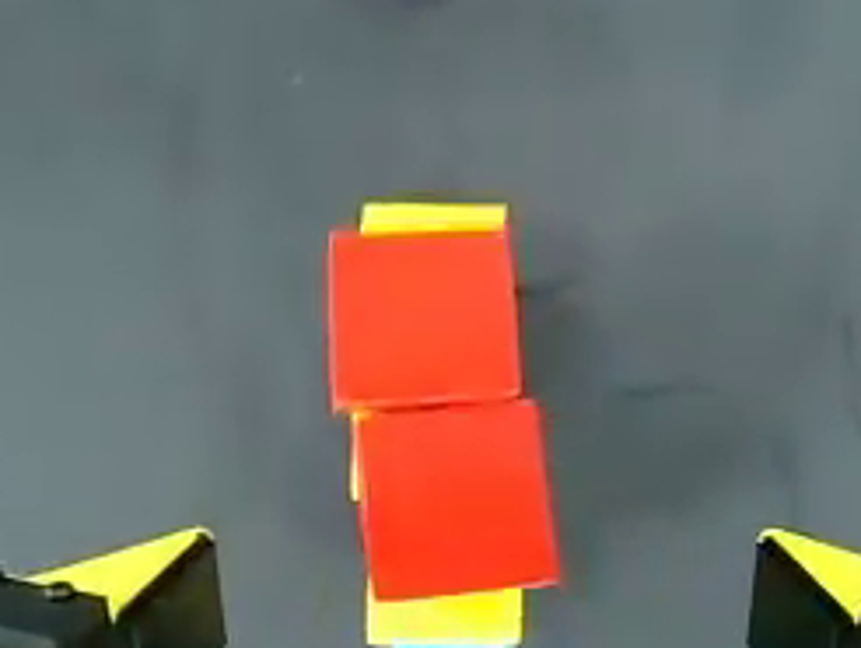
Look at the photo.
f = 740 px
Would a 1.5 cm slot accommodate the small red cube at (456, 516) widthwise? no
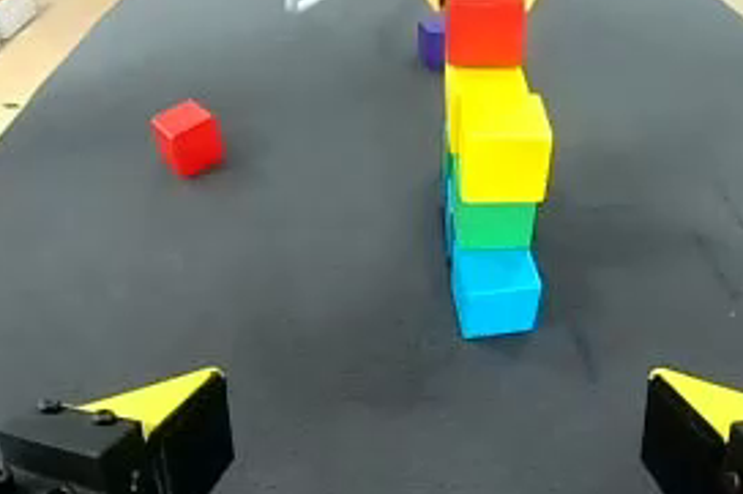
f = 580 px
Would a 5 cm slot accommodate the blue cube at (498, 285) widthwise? yes
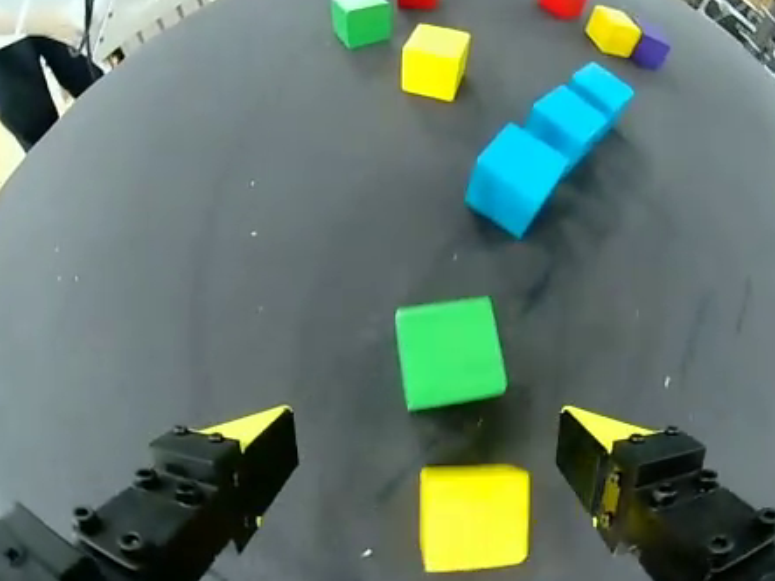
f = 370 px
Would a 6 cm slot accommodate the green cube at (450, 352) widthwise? yes
